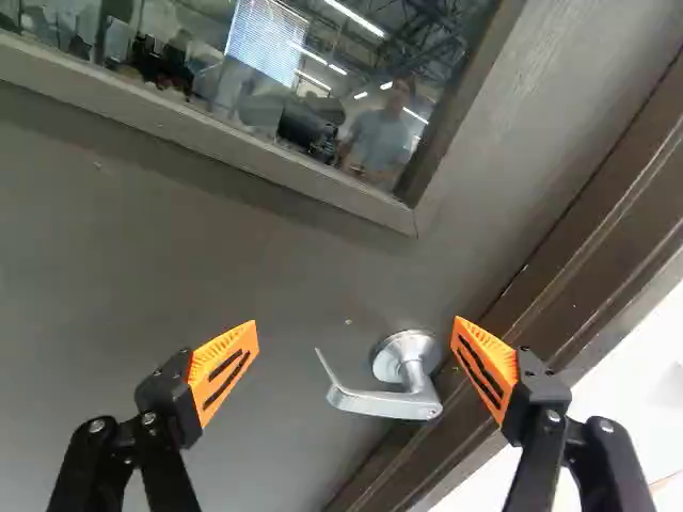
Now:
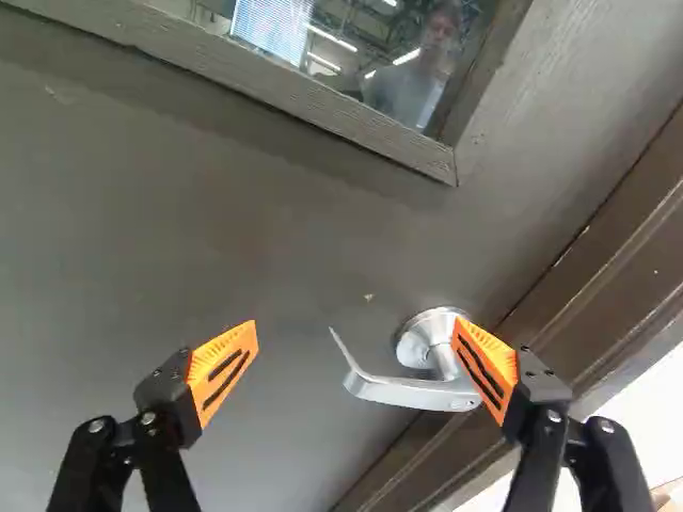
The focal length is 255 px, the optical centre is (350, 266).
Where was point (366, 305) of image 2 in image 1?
[346, 328]
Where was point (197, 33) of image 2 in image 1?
[222, 135]
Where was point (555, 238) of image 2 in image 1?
[501, 274]
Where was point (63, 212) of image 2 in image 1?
[98, 254]
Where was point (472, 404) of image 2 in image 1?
[433, 413]
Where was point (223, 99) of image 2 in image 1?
[236, 175]
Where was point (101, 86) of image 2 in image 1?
[141, 164]
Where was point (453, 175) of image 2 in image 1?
[413, 229]
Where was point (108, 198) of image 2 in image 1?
[137, 244]
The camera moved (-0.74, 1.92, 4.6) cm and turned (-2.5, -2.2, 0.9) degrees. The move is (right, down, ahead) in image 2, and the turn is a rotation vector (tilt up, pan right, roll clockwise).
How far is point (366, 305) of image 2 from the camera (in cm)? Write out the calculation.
In image 1: (346, 328)
Lens distortion: small
Corrected for the turn = (346, 328) rotated by (2.5, 2.2, -0.9) degrees = (357, 316)
Shift in y = 316 - 305 = 11 px
Pixels from centre = 316 - 266 = 50 px
Depth = (focal length * move down - pixels from centre * move ahead) / shift = (255 * 1.92 - 50 * 4.6) / 11 = (489.6 - 230) / 11 = 259.6 / 11 = 23.6 cm
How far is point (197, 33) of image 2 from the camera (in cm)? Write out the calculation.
In image 1: (222, 135)
Lens distortion: small
Corrected for the turn = (222, 135) rotated by (2.5, 2.2, -0.9) degrees = (229, 125)
Shift in y = 125 - 33 = 92 px
Pixels from centre = 125 - 266 = -141 px
Depth = (focal length * move down - pixels from centre * move ahead) / shift = (255 * 1.92 - (-141) * 4.6) / 92 = (489.6 - (-648.6)) / 92 = 1138.2 / 92 = 12.4 cm
